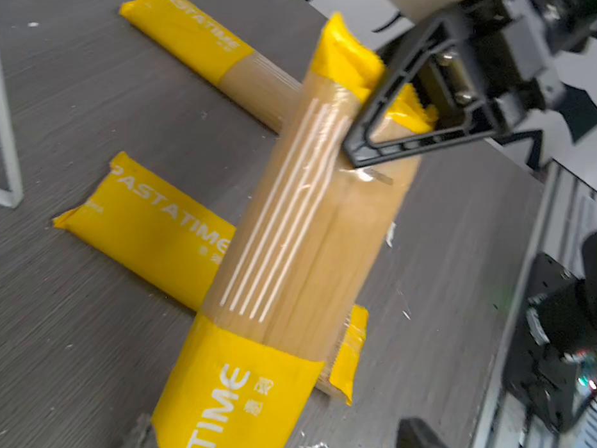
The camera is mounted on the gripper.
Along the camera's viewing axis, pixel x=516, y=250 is 22 inches out.
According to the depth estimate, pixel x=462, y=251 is 21 inches from the camera.
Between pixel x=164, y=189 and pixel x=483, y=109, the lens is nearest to pixel x=483, y=109.
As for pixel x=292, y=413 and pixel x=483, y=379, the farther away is pixel x=483, y=379.
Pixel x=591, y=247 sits 17 inches from the camera.
